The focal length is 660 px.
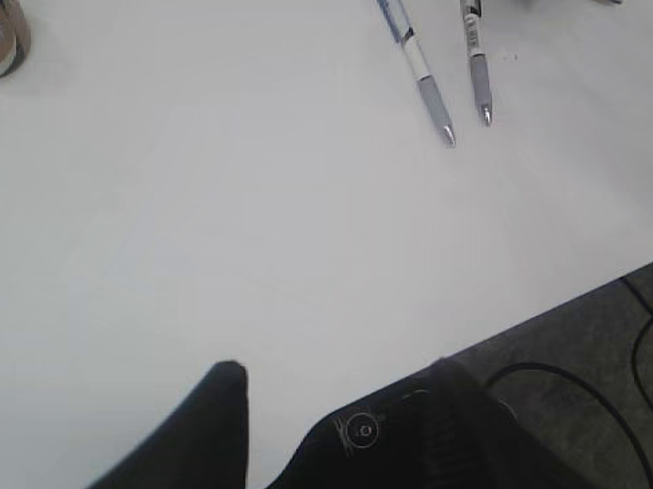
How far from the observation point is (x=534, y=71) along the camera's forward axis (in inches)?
19.84

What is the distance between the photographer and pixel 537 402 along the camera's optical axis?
1.32m

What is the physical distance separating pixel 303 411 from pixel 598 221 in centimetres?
25.7

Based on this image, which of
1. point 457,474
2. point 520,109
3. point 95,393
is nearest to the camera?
point 457,474

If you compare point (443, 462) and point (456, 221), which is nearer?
point (443, 462)

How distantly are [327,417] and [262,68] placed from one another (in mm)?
238

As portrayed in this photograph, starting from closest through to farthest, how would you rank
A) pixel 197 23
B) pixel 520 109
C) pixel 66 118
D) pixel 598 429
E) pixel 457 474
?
pixel 457 474 → pixel 66 118 → pixel 197 23 → pixel 520 109 → pixel 598 429

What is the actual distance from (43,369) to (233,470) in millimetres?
318

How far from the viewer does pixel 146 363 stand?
398mm

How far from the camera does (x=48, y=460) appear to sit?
14.79 inches

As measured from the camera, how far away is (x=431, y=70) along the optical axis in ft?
1.59

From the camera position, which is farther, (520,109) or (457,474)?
(520,109)

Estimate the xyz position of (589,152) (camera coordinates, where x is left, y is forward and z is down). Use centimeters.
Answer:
(-19.8, 49.9, -7.0)

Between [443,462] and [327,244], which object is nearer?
[443,462]

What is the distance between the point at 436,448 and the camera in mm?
110

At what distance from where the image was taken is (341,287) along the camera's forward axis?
43.4cm

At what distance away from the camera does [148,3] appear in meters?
0.45

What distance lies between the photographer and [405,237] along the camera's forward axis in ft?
1.48

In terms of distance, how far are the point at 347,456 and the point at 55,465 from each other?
1.992 ft

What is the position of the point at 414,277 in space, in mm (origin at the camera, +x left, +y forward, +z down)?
(-60, 447, 23)

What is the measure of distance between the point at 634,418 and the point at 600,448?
10.2 centimetres

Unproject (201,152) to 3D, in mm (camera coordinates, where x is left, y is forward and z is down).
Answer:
(82, 434, -61)

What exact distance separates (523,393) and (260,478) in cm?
102.9
